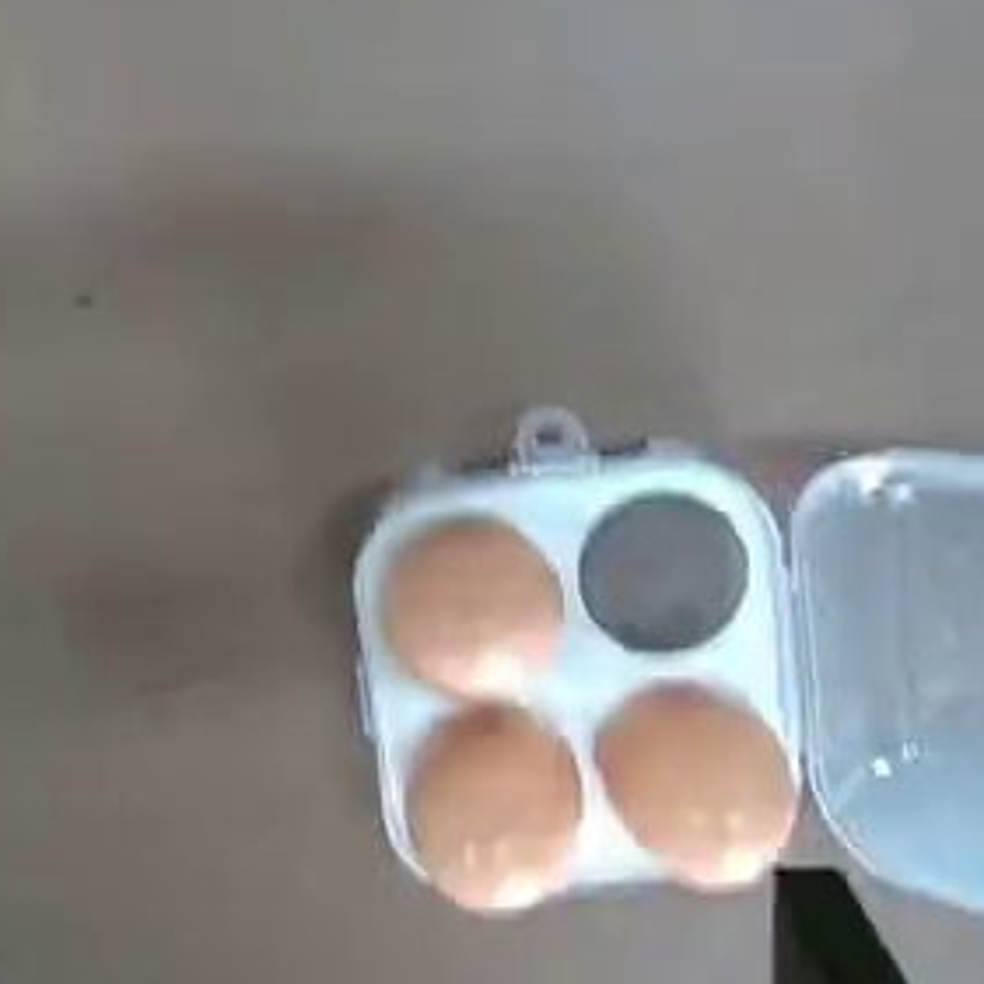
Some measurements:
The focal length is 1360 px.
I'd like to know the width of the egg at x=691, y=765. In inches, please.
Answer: 2.0
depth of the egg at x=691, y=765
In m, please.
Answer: 0.324
